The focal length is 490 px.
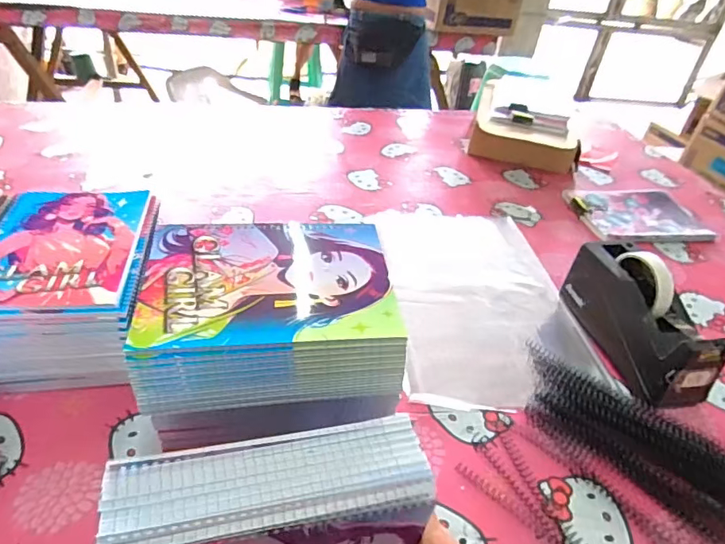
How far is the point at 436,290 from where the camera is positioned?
68.5 cm

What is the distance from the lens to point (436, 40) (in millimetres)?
1943

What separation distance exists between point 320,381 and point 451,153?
0.790 metres

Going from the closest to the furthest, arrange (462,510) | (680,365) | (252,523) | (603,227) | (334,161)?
1. (252,523)
2. (462,510)
3. (680,365)
4. (603,227)
5. (334,161)

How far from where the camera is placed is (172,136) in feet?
3.353

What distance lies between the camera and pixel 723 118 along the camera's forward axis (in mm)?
1850

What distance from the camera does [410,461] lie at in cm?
31.8

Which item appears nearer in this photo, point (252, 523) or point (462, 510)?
point (252, 523)

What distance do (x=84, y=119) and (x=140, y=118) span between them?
4.55 inches

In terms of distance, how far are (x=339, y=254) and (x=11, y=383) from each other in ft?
1.182

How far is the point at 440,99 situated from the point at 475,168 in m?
1.166

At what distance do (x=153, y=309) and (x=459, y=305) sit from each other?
1.367 ft

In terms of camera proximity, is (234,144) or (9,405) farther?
(234,144)

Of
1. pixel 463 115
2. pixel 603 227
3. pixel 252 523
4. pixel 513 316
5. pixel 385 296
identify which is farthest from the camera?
pixel 463 115

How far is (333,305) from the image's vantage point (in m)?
0.382

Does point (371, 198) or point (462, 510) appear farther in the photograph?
point (371, 198)

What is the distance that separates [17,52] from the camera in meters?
1.941

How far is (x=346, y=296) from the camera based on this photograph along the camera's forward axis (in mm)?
391

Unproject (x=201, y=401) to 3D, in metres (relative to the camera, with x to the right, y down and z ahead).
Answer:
(-0.118, 0.095, 0.353)

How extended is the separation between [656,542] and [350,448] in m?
0.319

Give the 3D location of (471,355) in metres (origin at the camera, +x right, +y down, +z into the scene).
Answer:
(0.132, 0.102, 0.599)

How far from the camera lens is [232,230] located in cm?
43.9

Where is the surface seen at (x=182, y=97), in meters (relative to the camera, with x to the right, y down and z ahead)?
(-0.801, -0.774, 2.159)
